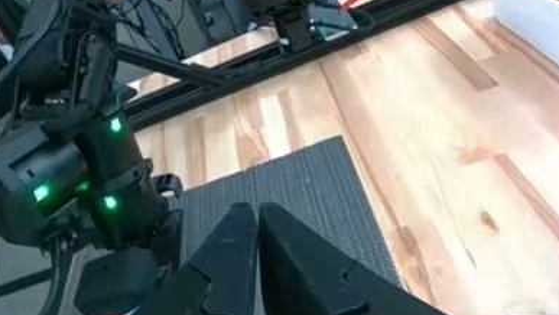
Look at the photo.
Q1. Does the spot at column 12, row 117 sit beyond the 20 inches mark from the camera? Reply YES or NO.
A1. NO

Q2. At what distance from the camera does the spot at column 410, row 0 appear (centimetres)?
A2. 71.5 centimetres

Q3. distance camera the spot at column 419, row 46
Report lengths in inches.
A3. 25.4 inches

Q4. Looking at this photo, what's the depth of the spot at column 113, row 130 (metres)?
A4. 0.358 metres

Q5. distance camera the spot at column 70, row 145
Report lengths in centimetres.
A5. 32.9 centimetres

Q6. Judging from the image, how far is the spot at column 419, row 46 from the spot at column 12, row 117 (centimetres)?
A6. 50.9 centimetres

